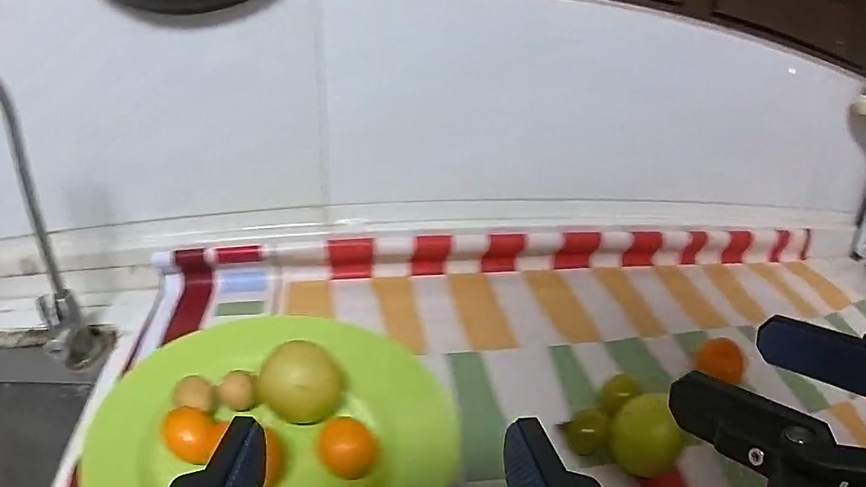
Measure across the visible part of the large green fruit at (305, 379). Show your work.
Real size ≈ 4.5 cm
Edges: (277, 413), (327, 353)
Apparent size = sqrt((327 - 277)^2 + (413 - 353)^2) = 78 px
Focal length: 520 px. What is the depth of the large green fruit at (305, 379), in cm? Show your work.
Depth = focal length * real size / apparent size = 520 * 4.5 / 78 = 30.0 cm
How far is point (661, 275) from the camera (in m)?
0.459
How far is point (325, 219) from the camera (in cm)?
45.0
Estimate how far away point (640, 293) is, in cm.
43.3
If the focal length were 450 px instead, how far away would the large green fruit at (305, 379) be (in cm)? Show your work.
Depth = focal length * real size / apparent size = 450 * 4.5 / 78 = 26.0 cm
